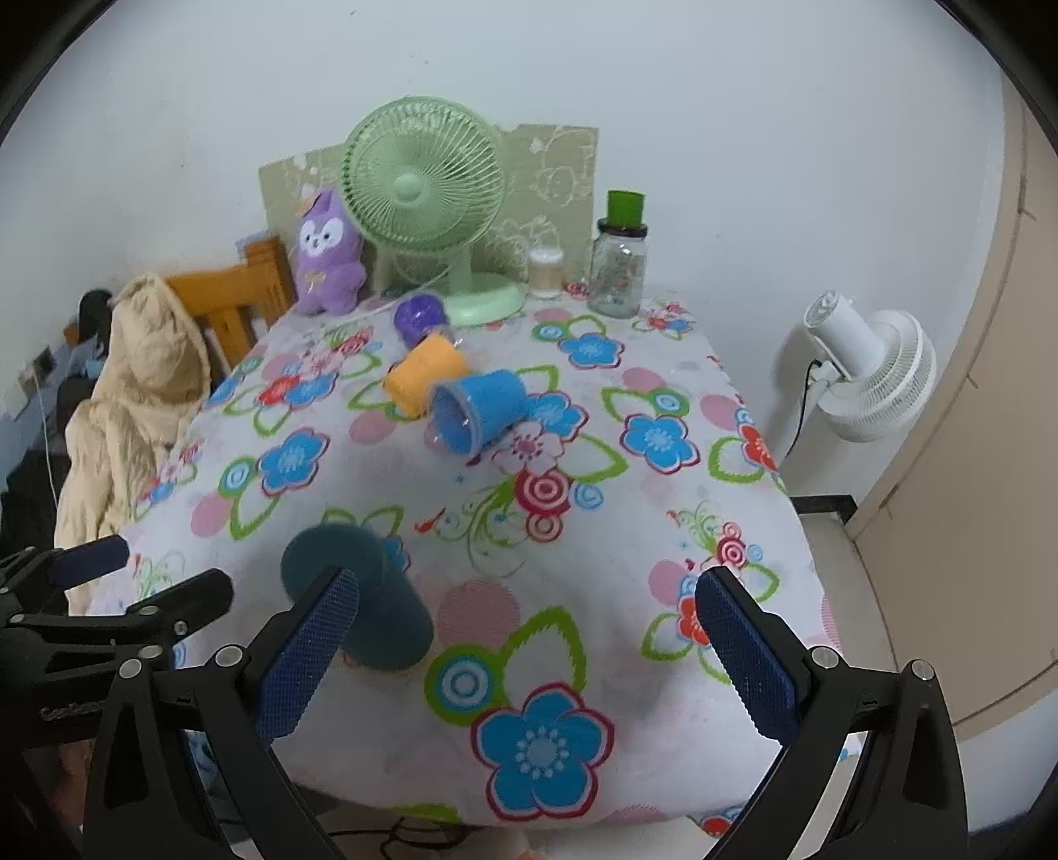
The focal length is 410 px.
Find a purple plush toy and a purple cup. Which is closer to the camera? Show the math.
Purple plush toy: pixel (328, 255), depth ≈ 54.8 cm
Purple cup: pixel (420, 318), depth ≈ 46.6 cm
Comparison: 46.6 < 54.8
Closer: purple cup
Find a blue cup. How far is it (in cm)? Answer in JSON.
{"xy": [480, 411], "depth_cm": 33.8}
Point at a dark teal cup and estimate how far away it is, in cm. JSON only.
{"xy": [368, 596], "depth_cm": 17.0}
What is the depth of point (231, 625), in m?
0.24
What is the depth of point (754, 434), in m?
0.40
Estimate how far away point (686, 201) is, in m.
0.56
